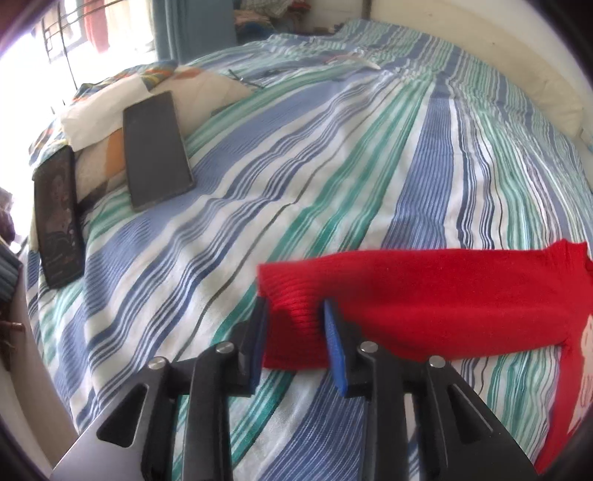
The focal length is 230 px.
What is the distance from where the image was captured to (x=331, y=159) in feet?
0.661

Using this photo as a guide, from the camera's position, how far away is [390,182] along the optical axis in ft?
0.633

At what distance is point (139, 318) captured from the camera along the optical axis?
118 millimetres

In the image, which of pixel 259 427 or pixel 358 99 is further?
pixel 358 99

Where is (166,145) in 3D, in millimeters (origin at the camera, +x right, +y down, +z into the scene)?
(-142, -111, 209)

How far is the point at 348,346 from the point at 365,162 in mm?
180

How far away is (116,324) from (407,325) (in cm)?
18.3

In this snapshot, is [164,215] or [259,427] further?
[164,215]

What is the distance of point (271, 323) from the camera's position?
11.3 centimetres

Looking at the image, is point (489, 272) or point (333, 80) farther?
point (333, 80)

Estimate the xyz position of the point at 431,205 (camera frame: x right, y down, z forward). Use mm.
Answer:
(128, -37, 182)

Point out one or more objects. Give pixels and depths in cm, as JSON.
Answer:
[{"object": "dark tablet", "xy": [156, 148], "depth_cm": 20.5}, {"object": "patterned pillow", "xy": [207, 87], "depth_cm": 25.3}]

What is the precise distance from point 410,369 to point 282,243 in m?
0.109

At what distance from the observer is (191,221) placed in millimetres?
162

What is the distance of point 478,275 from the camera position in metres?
0.123

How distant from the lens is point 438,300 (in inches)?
4.68

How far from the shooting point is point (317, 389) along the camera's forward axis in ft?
0.338

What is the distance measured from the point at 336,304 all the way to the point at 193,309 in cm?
8.3
